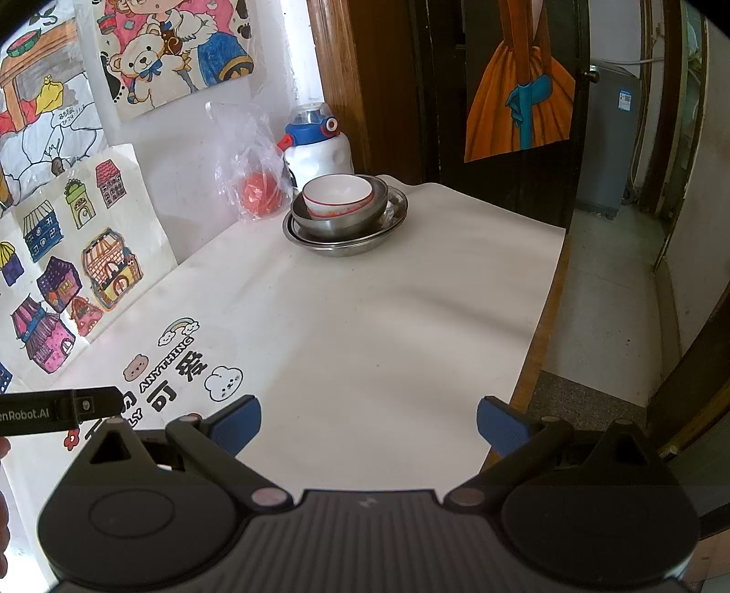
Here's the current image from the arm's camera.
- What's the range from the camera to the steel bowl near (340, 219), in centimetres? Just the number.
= 36.7
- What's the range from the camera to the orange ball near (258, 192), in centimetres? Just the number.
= 46.7
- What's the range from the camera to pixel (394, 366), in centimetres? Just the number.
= 28.0
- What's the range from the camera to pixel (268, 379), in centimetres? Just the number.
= 28.7
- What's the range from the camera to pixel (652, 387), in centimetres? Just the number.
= 80.0
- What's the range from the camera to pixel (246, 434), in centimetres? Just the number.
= 11.0
